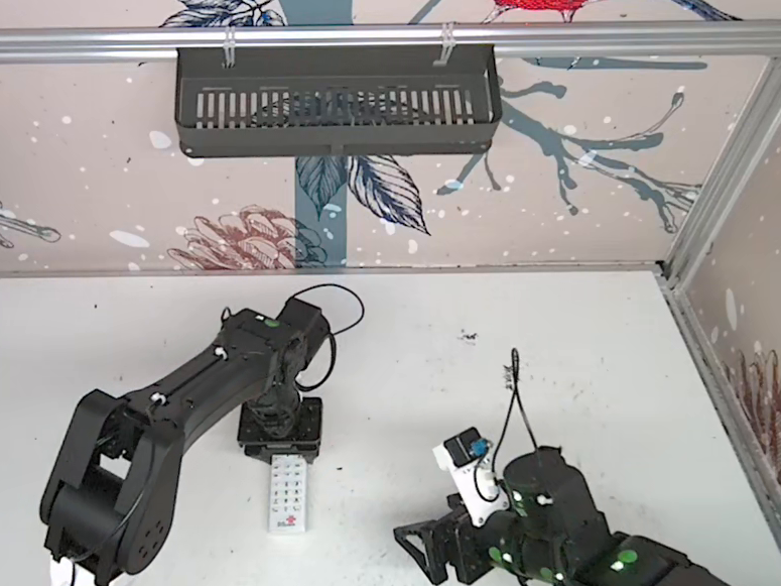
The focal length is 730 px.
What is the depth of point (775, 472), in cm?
102.9
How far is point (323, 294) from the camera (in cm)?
89.2
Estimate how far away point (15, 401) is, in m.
1.096
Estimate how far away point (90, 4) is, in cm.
94.4
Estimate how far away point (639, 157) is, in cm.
112.3
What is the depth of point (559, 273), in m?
1.260
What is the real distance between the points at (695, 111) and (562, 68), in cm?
21.2
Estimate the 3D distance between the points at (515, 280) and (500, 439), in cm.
59.3
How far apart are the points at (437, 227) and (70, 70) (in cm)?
63.0
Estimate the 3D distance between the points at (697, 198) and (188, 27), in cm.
84.0
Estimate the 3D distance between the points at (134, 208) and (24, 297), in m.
0.251
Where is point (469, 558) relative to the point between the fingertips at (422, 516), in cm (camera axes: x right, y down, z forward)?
2.8, 1.6, -10.4
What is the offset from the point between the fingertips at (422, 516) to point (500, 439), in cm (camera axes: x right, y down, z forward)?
6.0, -10.4, -10.2
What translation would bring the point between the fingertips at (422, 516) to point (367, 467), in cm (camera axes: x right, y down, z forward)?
-4.6, -2.7, 16.5
